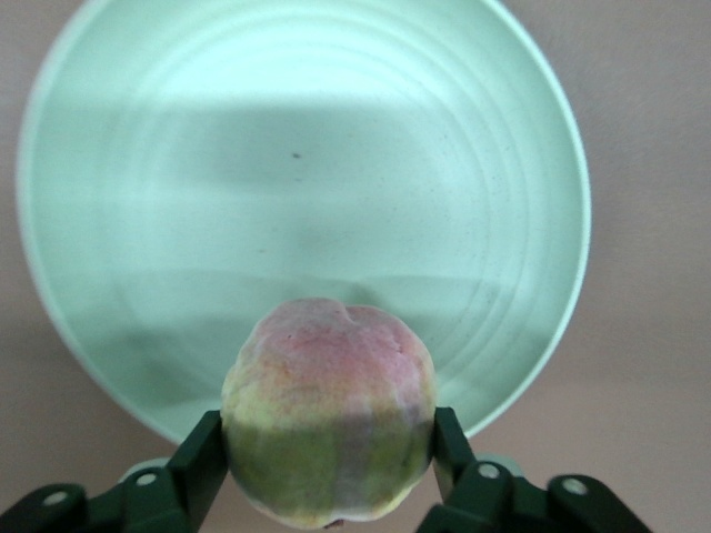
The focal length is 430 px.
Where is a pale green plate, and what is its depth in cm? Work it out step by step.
Pixel: (230, 158)
Edge pixels: (21, 220), (589, 220)
Span in pixels = 589 - 21 = 568 px
True span ≈ 22.9 cm
Distance from the camera = focal length · true span / span in pixels = 430 · 22.9 / 568 = 17.3 cm
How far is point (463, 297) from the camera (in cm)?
19.2
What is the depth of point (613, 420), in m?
0.215
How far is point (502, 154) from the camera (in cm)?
16.9
